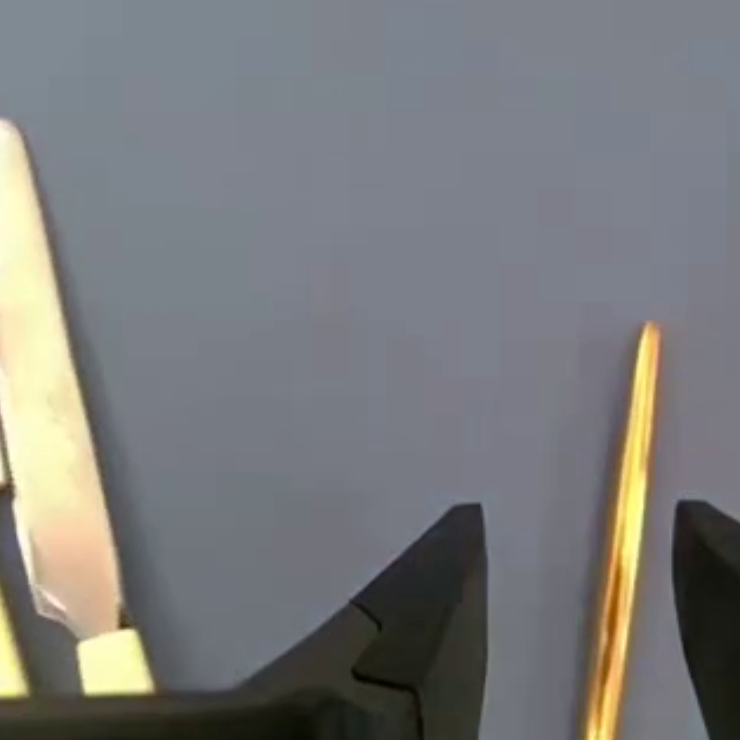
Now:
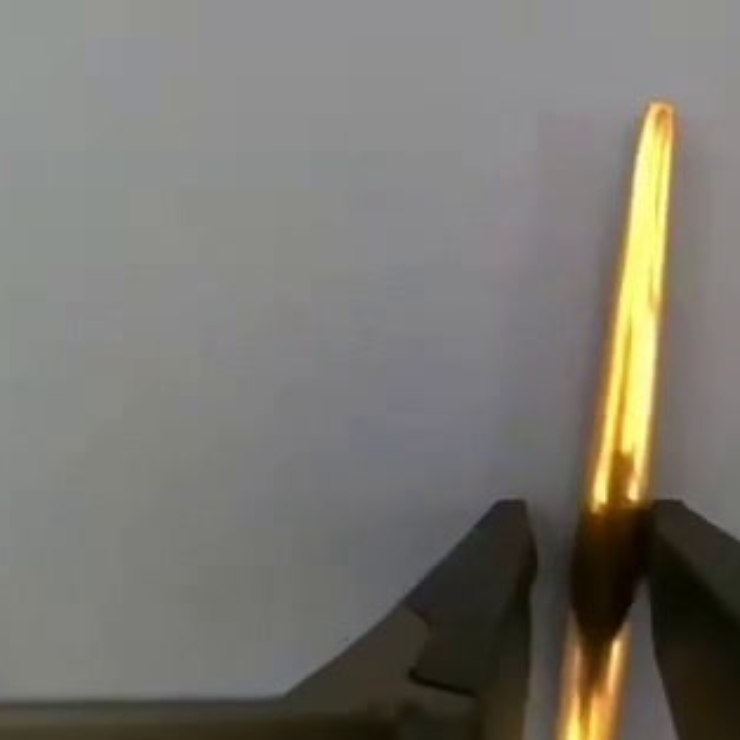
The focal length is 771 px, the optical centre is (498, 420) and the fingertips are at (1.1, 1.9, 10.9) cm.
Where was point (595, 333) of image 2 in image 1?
[606, 480]
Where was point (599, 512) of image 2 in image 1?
[604, 609]
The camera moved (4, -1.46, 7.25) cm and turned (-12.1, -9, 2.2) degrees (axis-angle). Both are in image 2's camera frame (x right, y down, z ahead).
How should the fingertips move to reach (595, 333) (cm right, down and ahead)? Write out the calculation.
In image 1: (606, 480)
Lens distortion: small
Without the rotation = (606, 480) rotated by (12.1, 9, -2.2) degrees = (734, 309)
Disparity in x = 734 - 595 = 139 px
Pixels from centre = 734 - 498 = 236 px
Depth = (focal length · move right - pixels from centre · move ahead) / disparity = (771 · 4 - 236 · 7.25) / 139 = (3084 - 1711) / 139 = 1373 / 139 = 9.9 cm
Right of the camera = (x - centre x) · depth / focal length = (595 - 498) · 9.9 / 771 = 1.2 cm
Down from the camera = (y - centre y) · depth / focal length = (333 - 420) · 9.9 / 771 = -1.1 cm
From the fingertips = (right, down, depth) - fingertips = (1.2, -1.1, 9.9) - (1.1, 1.9, 10.9) = (0.1, -3.0, -1.0) cm
Would closing now pinch that exact spot? no
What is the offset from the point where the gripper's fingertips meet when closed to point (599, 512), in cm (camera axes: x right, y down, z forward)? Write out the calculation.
In image 1: (604, 609)
Lens distortion: small
Without the rotation = (604, 609) rotated by (12.1, 9, -2.2) degrees = (731, 439)
Disparity in x = 731 - 599 = 132 px
Pixels from centre = 731 - 498 = 233 px
Depth = (focal length · move right - pixels from centre · move ahead) / disparity = (771 · 4 - 233 · 7.25) / 132 = (3084 - 1689.25) / 132 = 1394.75 / 132 = 10.6 cm
Right of the camera = (x - centre x) · depth / focal length = (599 - 498) · 10.6 / 771 = 1.4 cm
Down from the camera = (y - centre y) · depth / focal length = (512 - 420) · 10.6 / 771 = 1.3 cm
From the fingertips = (right, down, depth) - fingertips = (1.4, 1.3, 10.6) - (1.1, 1.9, 10.9) = (0.3, -0.6, -0.3) cm
Would closing now pinch that exact spot? yes
